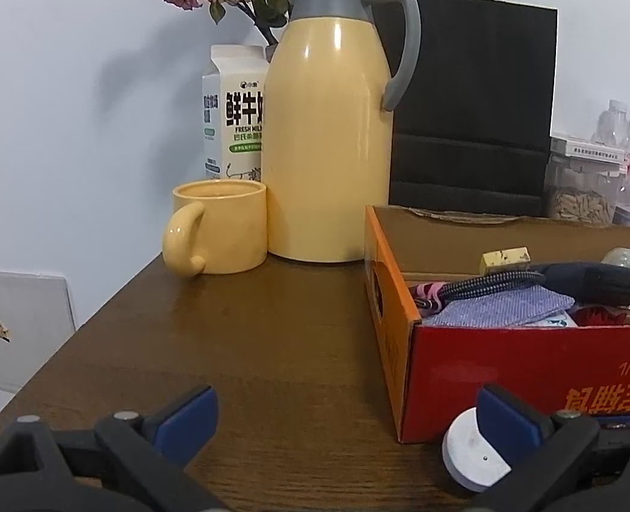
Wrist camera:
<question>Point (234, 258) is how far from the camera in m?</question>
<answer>0.431 m.</answer>
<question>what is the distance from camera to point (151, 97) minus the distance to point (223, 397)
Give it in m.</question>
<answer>0.428 m.</answer>
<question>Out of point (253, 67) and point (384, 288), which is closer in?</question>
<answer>Point (384, 288).</answer>
